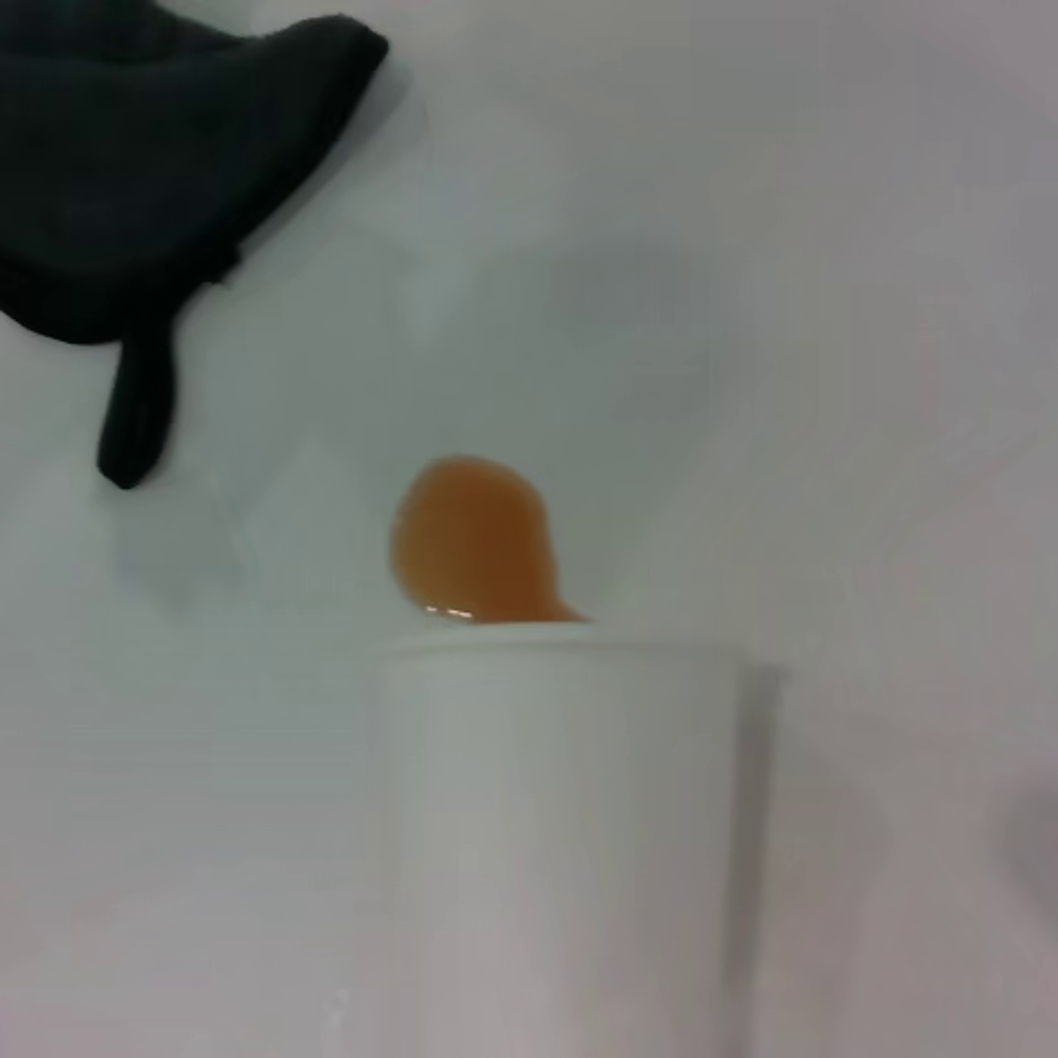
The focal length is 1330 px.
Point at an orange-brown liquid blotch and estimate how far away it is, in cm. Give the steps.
Pixel: (472, 549)
Endpoints: (393, 540), (549, 540)
Apparent size = 549 − 393 = 156 px
Real size ≈ 3.7 cm
Depth = focal length × real size ÷ apparent size = 1330 × 3.7 ÷ 156 = 31.5 cm
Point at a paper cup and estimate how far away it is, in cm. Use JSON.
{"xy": [565, 759], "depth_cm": 23.5}
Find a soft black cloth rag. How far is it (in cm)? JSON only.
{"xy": [84, 155], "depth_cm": 35.3}
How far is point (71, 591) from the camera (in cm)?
33.3
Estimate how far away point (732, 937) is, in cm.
28.4
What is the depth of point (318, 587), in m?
0.322
